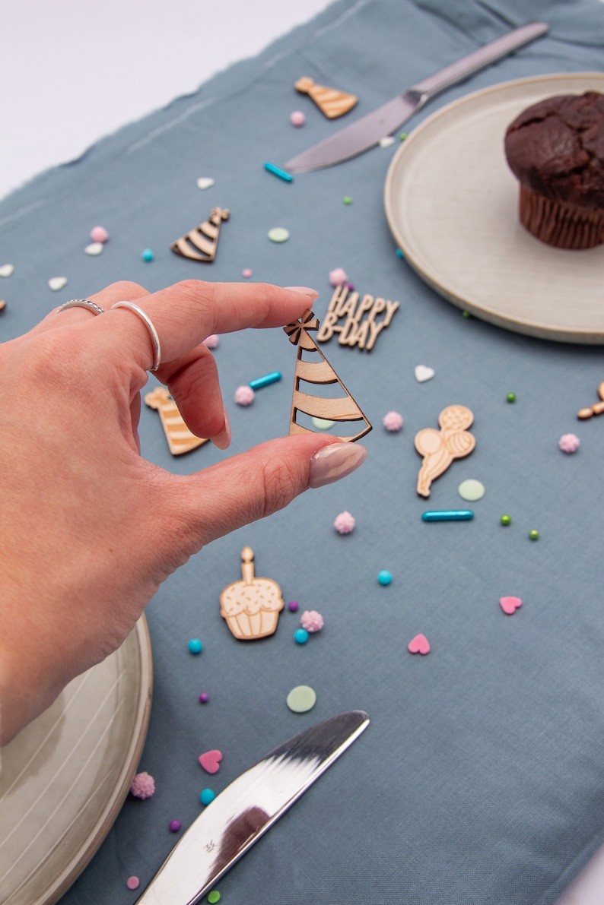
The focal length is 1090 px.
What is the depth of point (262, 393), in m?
0.460
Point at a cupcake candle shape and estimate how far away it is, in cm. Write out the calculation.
Position in the image: (251, 602)
Endpoints: (248, 546), (252, 640)
Size in the image = sqrt((252 - 248)^2 + (640 - 546)^2) = 94 px
Actual size ≈ 3.4 cm
Depth = focal length * actual size / size in the image = 1090 * 3.4 / 94 = 39.4 cm
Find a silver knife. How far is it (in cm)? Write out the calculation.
Position in the image: (408, 103)
Endpoints: (290, 172), (542, 22)
Size in the image = sqrt((542 - 290)^2 + (172 - 22)^2) = 293 px
Actual size ≈ 15.0 cm
Depth = focal length * actual size / size in the image = 1090 * 15.0 / 293 = 55.8 cm
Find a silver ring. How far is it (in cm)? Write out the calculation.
Position in the image: (148, 327)
Endpoints: (128, 302), (160, 363)
Size in the image = sqrt((160 - 128)^2 + (363 - 302)^2) = 69 px
Actual size ≈ 2.1 cm
Depth = focal length * actual size / size in the image = 1090 * 2.1 / 69 = 33.2 cm
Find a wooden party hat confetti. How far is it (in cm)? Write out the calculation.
Position in the image: (318, 378)
Endpoints: (294, 321), (341, 439)
Size in the image = sqrt((341 - 294)^2 + (439 - 321)^2) = 127 px
Actual size ≈ 4.2 cm
Depth = focal length * actual size / size in the image = 1090 * 4.2 / 127 = 36.0 cm
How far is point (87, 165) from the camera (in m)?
0.557
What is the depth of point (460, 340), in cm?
46.7
